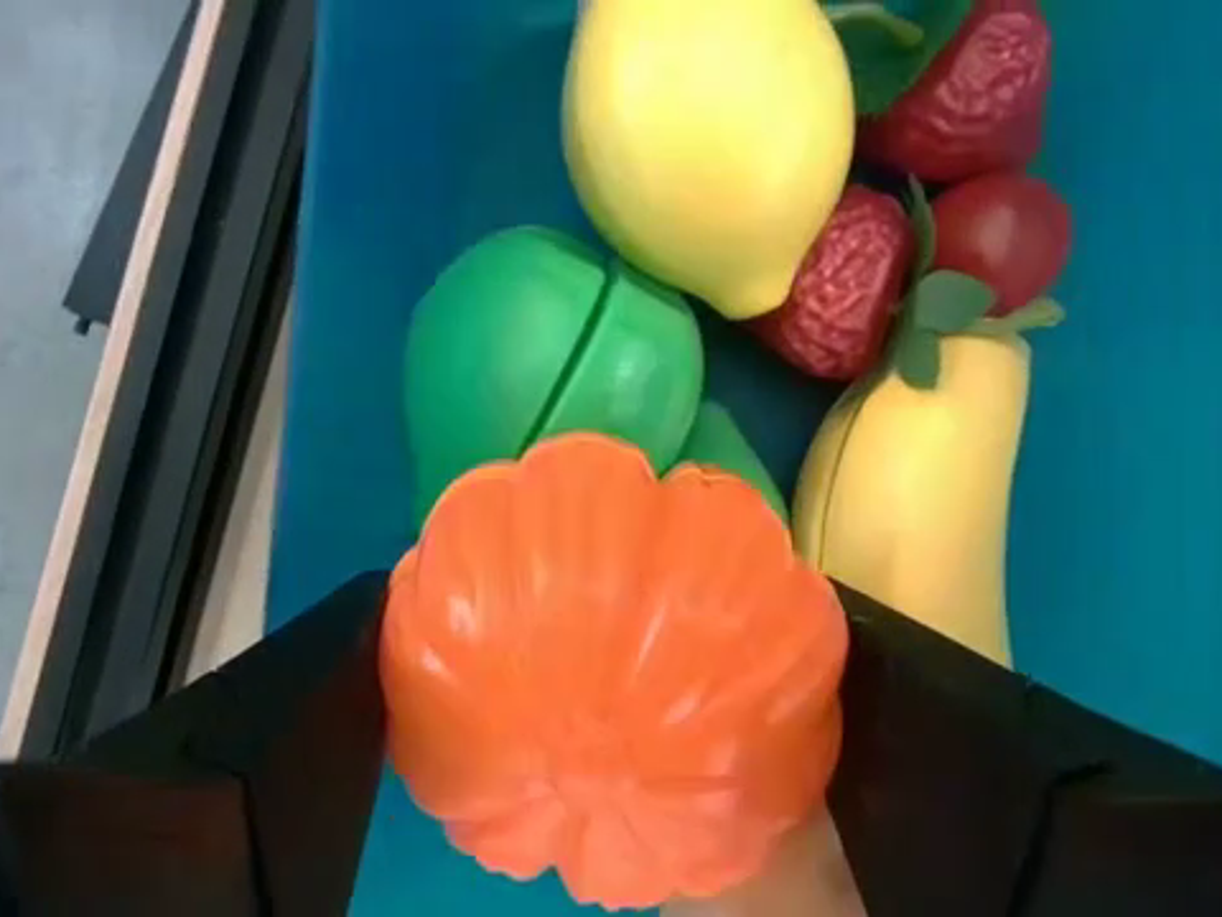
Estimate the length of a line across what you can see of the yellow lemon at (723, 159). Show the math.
Real span ~ 4.1 cm
Endpoints: (568, 159), (849, 159)
Span in pixels = 849 - 568 = 281 px
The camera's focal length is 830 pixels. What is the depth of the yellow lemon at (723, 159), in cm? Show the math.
Distance = focal length * real span / span in pixels = 830 * 4.1 / 281 = 12.1 cm
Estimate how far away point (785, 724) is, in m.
0.076
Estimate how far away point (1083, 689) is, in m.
0.131
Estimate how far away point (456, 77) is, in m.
0.139
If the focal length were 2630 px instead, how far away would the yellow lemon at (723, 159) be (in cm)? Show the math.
Distance = focal length * real span / span in pixels = 2630 * 4.1 / 281 = 38.4 cm
